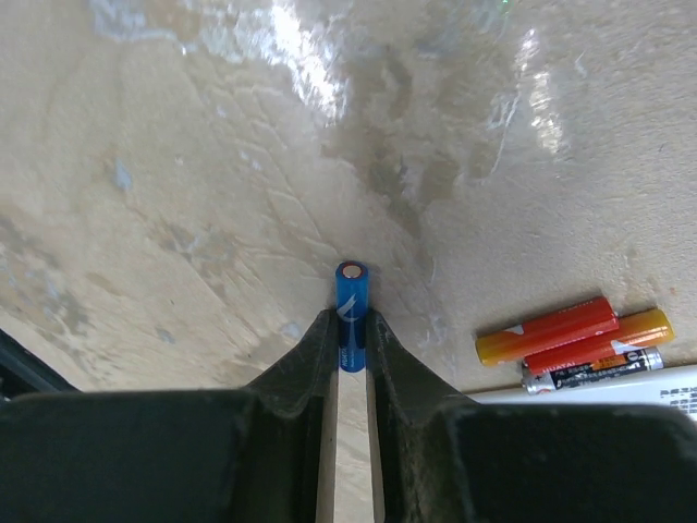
Is the point at [200, 374] or the point at [465, 210] the nearer one? Return JSON.
Answer:
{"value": "point at [465, 210]"}
How far into the scene is the point at [212, 220], counting from the camera? In millimetres, please. Return JSON.
Answer:
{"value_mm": 134}
Judging by depth only, is the point at [598, 319] nearer to the viewer than the point at [480, 69]? Return JSON.
Answer:
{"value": false}
From the camera's point of view, is the point at [611, 87] or the point at [161, 327] farther away? Return JSON.
Answer:
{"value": "point at [161, 327]"}
How far off is the point at [598, 319] from the point at [200, 374]? In millimetres, please. Return JSON.
Answer:
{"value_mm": 153}
